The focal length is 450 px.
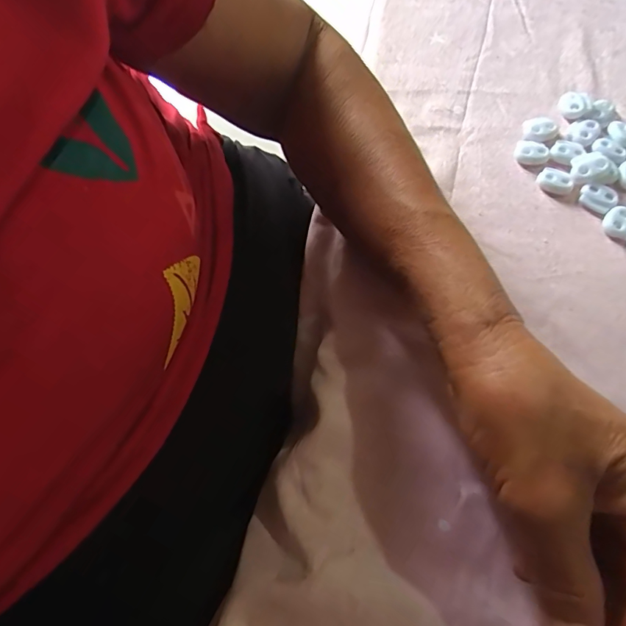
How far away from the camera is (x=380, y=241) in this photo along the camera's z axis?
23.0 centimetres

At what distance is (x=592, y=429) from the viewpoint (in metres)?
0.160

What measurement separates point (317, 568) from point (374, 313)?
0.134m

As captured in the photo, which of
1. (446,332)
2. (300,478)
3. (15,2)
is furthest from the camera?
(300,478)

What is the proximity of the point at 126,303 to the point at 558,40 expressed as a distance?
37.3cm

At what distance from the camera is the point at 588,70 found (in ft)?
1.100

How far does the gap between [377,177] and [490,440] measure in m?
0.134

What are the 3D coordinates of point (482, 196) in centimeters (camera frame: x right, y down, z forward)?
(11.1, -7.6, 29.4)

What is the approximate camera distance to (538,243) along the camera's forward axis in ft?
0.920

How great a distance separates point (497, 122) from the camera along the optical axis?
317 millimetres

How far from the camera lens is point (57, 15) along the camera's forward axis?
13.1 centimetres

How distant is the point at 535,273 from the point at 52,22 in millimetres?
262

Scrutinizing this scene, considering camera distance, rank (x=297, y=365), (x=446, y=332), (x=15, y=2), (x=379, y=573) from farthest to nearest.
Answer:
(x=297, y=365), (x=379, y=573), (x=446, y=332), (x=15, y=2)

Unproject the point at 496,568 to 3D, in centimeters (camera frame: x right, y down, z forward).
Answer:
(8.7, 12.0, 21.6)

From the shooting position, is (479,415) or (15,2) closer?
(15,2)

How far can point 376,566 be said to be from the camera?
0.699 feet

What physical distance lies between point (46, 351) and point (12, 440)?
0.032 meters

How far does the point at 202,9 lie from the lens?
195 mm

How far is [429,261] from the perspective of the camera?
0.661 ft

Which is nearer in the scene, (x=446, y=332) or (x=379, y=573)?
(x=446, y=332)

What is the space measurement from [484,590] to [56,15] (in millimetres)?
281

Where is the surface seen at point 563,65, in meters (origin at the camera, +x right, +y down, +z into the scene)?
(0.185, -0.184, 0.334)
